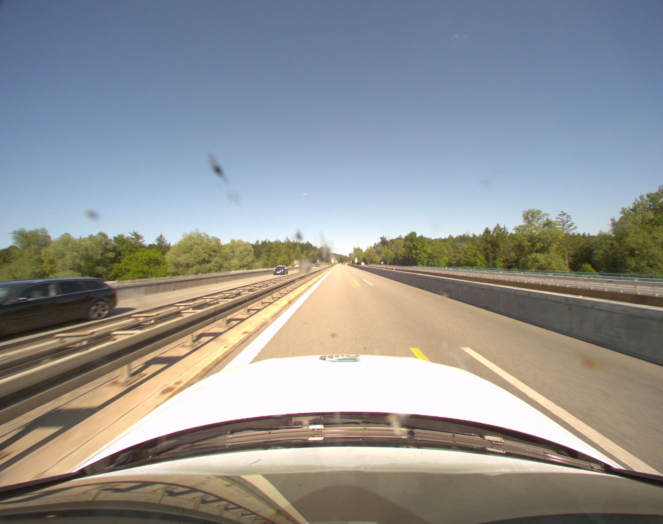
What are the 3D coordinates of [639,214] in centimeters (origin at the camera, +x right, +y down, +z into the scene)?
(8907, -1329, 7282)

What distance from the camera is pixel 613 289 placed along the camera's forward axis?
1039 cm

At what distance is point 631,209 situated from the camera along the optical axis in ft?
240

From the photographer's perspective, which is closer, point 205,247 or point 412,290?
point 412,290

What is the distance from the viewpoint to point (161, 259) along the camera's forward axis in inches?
2507

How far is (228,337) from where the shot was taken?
4758 mm

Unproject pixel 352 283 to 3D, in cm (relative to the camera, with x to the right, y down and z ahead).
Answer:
(113, 158, 1760)

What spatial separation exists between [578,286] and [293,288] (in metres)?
13.0

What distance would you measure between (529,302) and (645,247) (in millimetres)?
92984

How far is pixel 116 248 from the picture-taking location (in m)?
69.8

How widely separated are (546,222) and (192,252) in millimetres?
95086

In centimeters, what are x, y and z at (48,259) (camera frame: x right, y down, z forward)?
(-6188, -28, 5331)

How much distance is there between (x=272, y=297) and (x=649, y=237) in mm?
95784

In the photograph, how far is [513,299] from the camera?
6658 millimetres

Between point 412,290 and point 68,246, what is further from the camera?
point 68,246

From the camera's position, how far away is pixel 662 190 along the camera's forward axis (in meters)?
74.5

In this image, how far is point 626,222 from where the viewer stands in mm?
66654

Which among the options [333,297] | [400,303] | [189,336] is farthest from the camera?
[333,297]

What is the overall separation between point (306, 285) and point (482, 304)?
32.1 ft

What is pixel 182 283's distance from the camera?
1804 cm

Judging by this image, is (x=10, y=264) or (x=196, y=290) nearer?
(x=196, y=290)

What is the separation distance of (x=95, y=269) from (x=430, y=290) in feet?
281

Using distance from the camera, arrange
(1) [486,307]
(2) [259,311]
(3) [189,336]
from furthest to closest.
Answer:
(1) [486,307]
(2) [259,311]
(3) [189,336]
